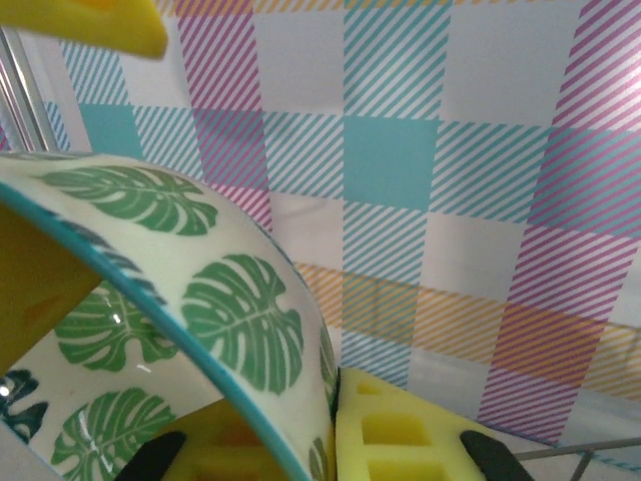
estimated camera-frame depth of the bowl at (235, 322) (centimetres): 5.2
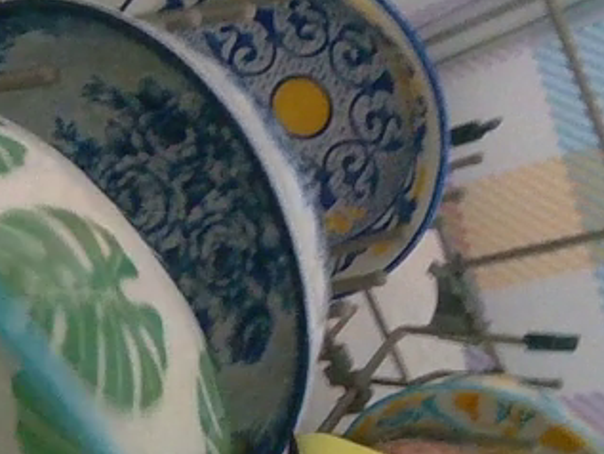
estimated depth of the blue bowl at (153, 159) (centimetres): 19.2
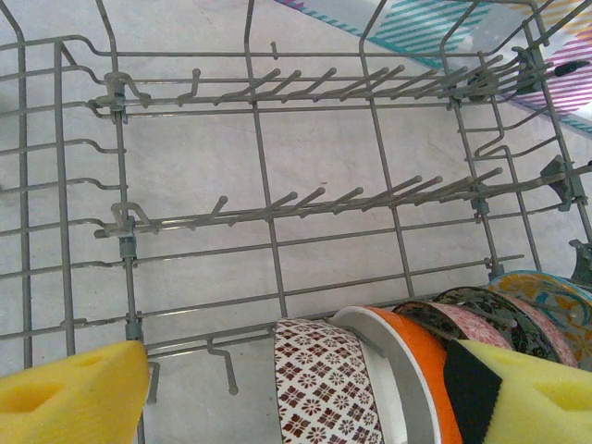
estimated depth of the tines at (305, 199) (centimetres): 32.3
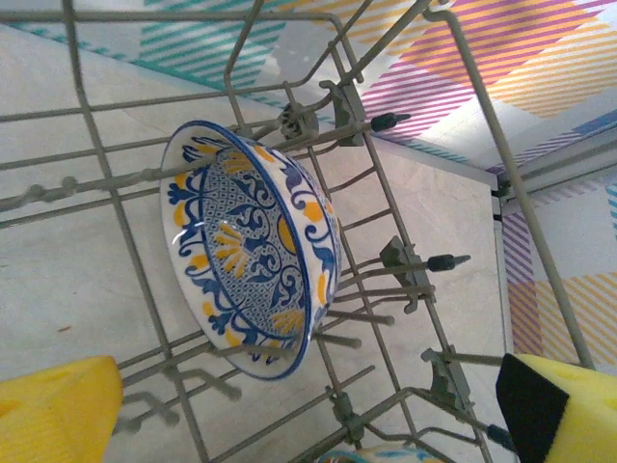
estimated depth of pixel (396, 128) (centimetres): 36.8
